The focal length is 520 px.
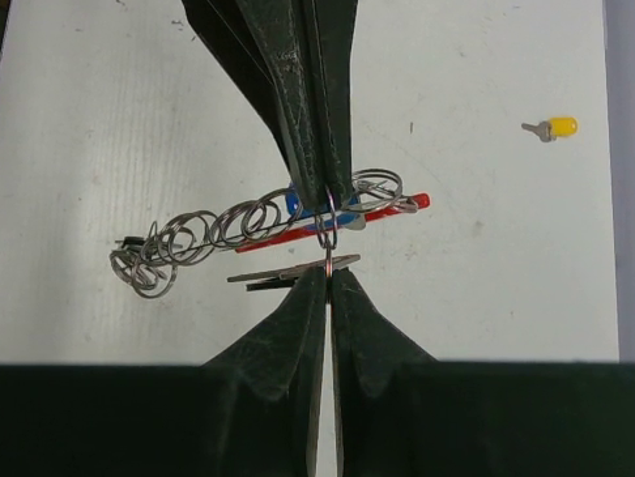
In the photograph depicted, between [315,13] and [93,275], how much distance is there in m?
0.289

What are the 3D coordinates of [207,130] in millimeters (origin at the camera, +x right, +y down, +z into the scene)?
(-86, -85, 401)

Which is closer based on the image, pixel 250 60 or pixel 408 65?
pixel 250 60

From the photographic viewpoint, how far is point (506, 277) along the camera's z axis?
21.80 inches

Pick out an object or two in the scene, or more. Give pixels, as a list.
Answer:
- plain silver blade [265,275]
- blue-headed key [295,204]

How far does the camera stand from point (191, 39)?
1.320 feet

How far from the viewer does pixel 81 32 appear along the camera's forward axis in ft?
1.190

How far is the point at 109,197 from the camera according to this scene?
36.1 centimetres

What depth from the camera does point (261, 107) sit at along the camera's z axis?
6.09 inches

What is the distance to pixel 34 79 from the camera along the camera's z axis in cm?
34.7

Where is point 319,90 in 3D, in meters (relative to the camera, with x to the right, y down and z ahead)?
(0.001, -0.037, 0.126)

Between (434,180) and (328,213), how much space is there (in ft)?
1.281

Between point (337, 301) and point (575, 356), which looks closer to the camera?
point (337, 301)

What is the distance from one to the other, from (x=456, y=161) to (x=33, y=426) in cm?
53.7

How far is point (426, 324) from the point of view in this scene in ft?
1.612

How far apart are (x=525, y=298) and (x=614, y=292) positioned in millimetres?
179

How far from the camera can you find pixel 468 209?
0.536 m

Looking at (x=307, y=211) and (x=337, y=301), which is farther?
(x=307, y=211)
